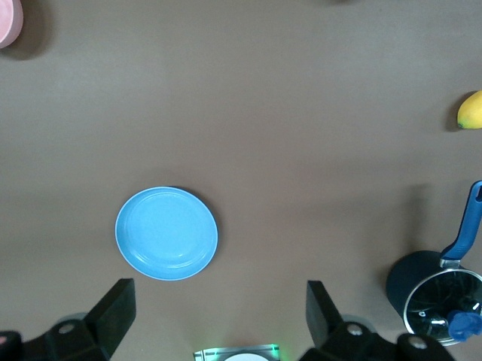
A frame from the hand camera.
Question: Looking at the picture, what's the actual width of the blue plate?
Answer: 20.0 cm

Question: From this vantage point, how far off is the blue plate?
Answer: 58.1 cm

